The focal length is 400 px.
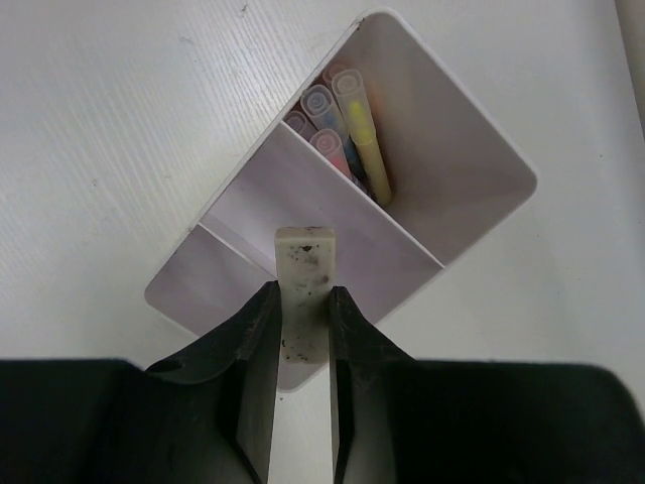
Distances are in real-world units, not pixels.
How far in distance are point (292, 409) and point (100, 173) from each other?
201mm

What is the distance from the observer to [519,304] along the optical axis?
322 millimetres

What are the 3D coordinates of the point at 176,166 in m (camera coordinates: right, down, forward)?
(-0.087, -0.050, 0.241)

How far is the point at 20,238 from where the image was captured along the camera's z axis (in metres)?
0.224

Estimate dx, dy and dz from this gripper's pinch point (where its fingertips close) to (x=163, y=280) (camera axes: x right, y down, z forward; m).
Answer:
(-0.065, -0.002, 0.030)

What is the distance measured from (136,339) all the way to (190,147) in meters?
0.125

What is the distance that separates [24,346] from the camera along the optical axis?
23.2cm

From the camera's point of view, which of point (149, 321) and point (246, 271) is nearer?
point (246, 271)

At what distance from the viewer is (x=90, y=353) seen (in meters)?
0.242

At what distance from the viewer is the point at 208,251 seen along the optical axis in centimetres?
17.2

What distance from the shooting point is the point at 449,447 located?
0.098 ft

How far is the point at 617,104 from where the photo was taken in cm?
31.7

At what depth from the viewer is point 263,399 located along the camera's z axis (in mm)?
92

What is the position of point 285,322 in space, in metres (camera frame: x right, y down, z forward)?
(-0.012, 0.027, 0.143)

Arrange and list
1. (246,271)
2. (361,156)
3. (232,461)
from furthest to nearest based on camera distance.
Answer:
(361,156), (246,271), (232,461)

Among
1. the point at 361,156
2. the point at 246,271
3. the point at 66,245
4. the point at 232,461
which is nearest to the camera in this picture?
the point at 232,461

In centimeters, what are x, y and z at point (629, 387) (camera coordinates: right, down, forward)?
(29.4, 13.2, 36.8)

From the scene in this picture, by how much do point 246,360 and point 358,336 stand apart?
0.095 ft

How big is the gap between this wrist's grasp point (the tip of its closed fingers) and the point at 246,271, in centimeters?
3.9

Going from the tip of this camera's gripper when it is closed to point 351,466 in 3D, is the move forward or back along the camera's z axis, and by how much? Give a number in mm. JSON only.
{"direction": "back", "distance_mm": 86}

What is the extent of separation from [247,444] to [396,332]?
0.774 feet

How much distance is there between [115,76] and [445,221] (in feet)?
0.663

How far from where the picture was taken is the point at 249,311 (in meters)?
0.112

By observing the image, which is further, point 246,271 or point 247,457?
point 246,271

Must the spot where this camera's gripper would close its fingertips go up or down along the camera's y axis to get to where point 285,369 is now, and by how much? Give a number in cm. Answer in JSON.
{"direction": "down", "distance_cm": 4.6}

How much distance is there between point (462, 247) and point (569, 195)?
0.698ft
